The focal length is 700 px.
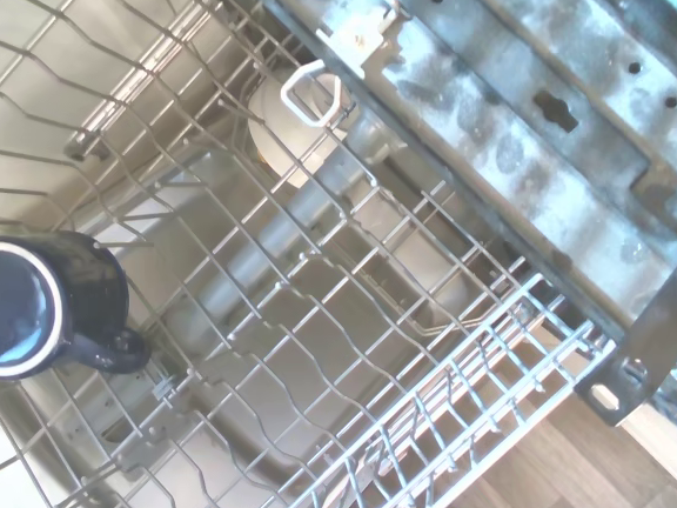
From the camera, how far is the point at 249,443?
2.288ft

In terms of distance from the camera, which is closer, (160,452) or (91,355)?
(91,355)

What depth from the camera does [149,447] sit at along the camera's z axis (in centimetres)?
68.1

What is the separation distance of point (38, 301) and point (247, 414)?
29.6cm

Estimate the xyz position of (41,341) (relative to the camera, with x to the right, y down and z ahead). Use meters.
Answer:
(-0.188, 0.056, 0.449)

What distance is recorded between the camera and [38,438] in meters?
0.657

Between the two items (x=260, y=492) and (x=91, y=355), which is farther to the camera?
(x=260, y=492)

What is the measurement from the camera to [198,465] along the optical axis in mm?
692

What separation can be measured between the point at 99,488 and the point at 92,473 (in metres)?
0.016

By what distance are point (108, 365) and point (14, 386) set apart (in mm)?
256

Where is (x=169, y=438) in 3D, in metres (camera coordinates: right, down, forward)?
(-0.162, 0.176, 0.674)

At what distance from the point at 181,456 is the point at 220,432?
0.045m

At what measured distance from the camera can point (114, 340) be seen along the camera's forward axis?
493mm

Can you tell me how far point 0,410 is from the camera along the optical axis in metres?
0.668

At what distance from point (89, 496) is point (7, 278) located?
0.307m

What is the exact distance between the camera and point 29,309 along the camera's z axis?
45.1 centimetres

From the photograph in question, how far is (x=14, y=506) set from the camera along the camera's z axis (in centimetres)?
65.4

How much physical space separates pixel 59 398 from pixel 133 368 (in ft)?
0.719

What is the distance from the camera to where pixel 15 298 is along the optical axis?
0.452 metres

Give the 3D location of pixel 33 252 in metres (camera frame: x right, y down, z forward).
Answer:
(-0.194, -0.001, 0.451)
